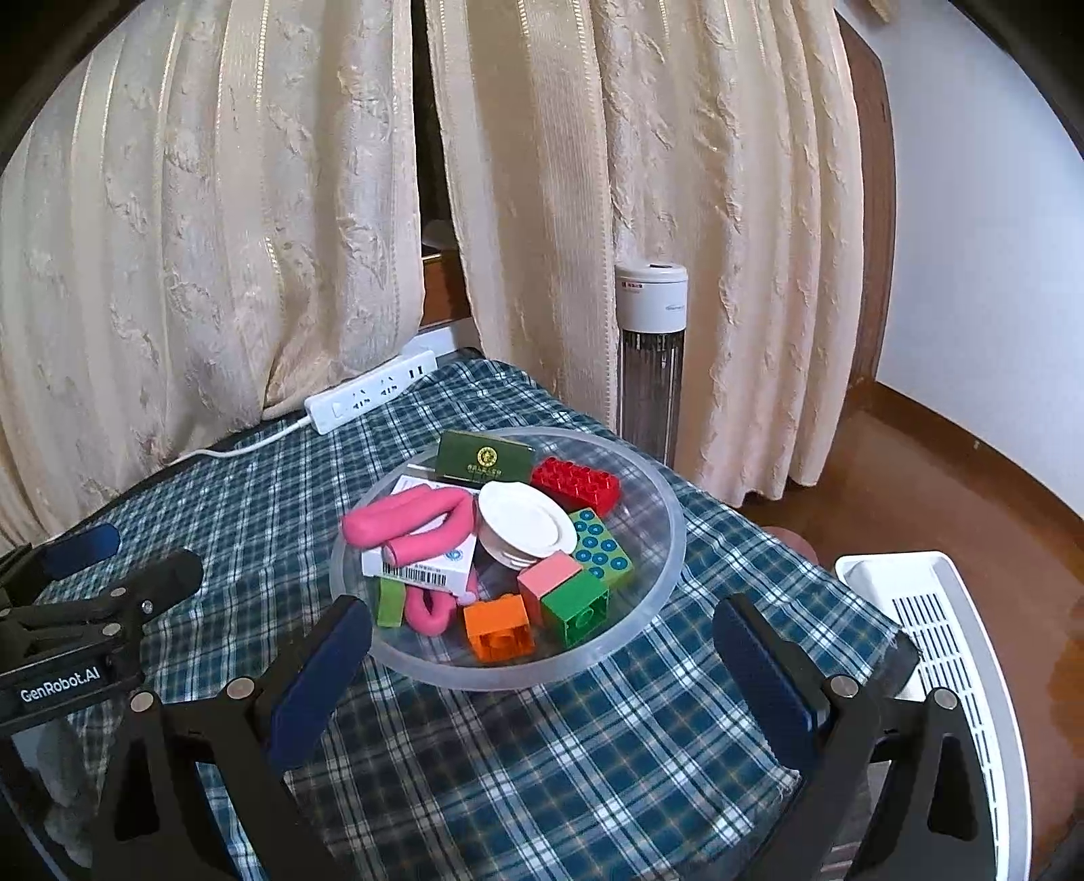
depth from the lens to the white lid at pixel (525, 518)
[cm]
24.7
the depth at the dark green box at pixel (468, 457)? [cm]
27.1
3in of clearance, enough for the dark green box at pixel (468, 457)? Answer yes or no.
Yes.
